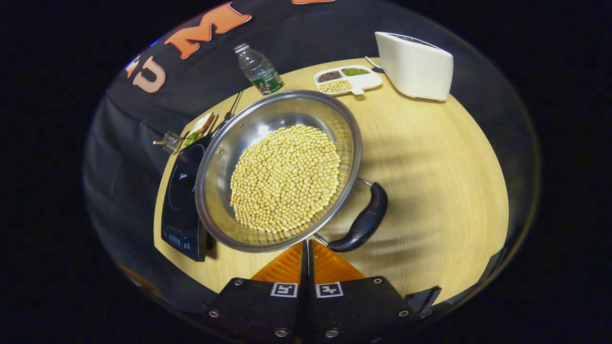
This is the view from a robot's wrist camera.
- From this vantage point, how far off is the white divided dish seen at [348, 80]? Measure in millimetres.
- 267 millimetres
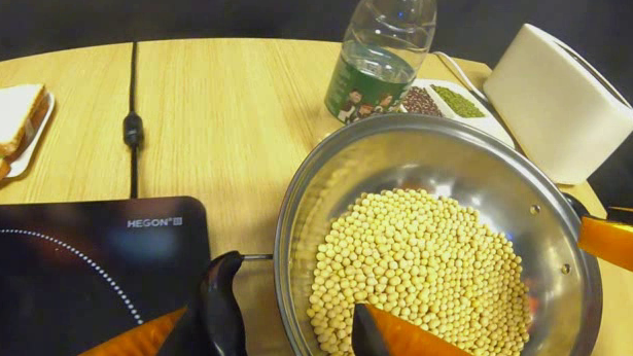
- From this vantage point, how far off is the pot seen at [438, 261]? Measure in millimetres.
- 233 millimetres
